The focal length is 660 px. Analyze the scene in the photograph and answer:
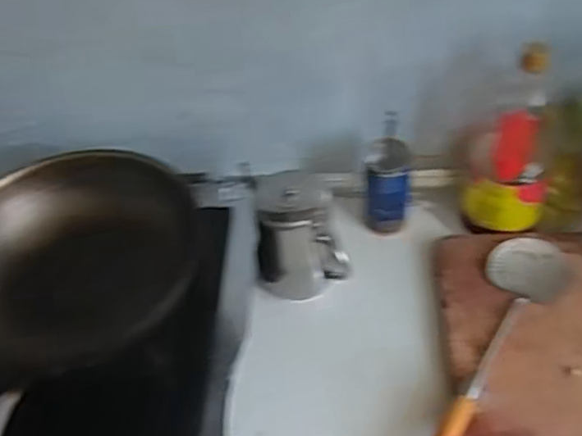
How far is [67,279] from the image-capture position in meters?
0.841

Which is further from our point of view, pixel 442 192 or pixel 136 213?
pixel 442 192

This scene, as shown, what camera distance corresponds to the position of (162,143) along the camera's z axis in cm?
103.9

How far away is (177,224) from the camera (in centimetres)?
82.0

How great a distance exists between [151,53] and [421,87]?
0.389 meters

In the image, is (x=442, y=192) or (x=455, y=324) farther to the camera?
(x=442, y=192)

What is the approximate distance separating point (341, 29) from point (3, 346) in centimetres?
60.1

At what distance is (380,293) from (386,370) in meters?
0.108

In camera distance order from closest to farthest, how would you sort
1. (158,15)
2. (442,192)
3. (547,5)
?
(547,5), (158,15), (442,192)

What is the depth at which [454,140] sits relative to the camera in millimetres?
972

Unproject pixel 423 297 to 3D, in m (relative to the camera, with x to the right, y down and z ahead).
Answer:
(0.180, 0.108, 0.878)

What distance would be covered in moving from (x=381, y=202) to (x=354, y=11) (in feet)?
0.867

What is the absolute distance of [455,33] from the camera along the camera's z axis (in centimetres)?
87.6

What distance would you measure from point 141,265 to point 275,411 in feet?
0.809

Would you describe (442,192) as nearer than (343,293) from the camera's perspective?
No

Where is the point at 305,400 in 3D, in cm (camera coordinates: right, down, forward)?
(1.9, 22.9, 82.4)

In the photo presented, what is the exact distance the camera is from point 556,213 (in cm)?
100.0

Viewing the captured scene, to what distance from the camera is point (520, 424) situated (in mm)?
742

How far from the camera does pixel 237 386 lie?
0.835m

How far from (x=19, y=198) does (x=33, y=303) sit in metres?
0.140

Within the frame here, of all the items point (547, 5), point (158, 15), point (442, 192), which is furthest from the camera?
point (442, 192)

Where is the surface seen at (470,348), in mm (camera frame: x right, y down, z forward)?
(228, 165, 819)

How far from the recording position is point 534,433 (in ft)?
2.417
